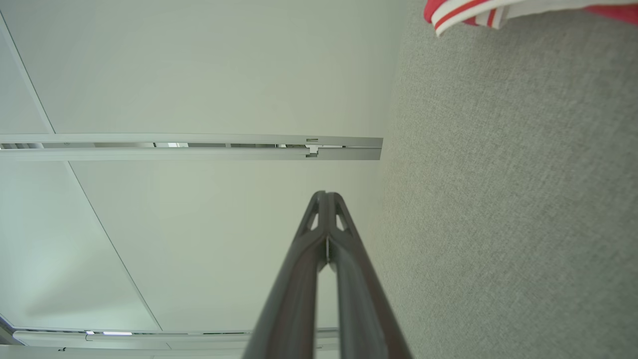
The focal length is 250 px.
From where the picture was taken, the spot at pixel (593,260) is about 11.0 cm away.
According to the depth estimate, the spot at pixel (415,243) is 28.7 cm from the camera.
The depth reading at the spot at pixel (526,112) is 14.5 cm.
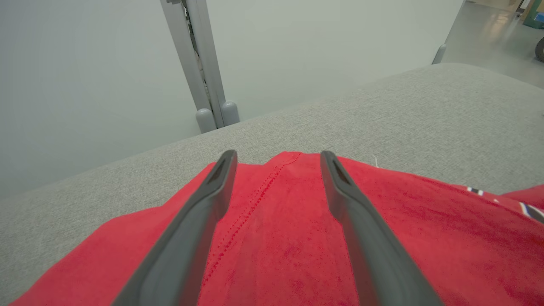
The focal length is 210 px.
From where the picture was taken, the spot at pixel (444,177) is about 19.0 cm away.
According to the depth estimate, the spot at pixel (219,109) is 53.5 cm from the camera.
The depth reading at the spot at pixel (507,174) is 19.3 cm.
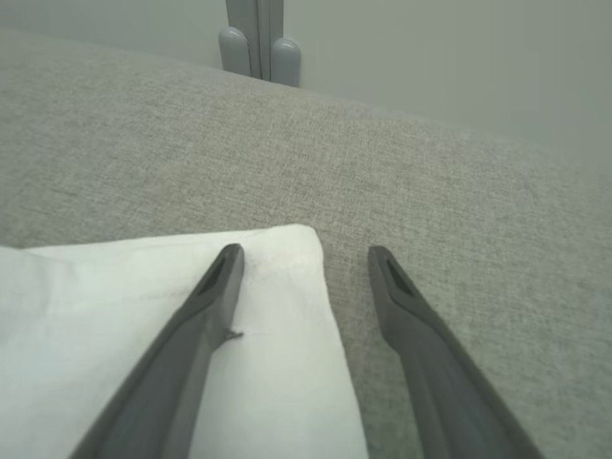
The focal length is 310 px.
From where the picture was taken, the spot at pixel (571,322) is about 11.7 cm away.
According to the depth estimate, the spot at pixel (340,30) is 38.9 cm from the camera.
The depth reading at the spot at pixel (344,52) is 40.9 cm.
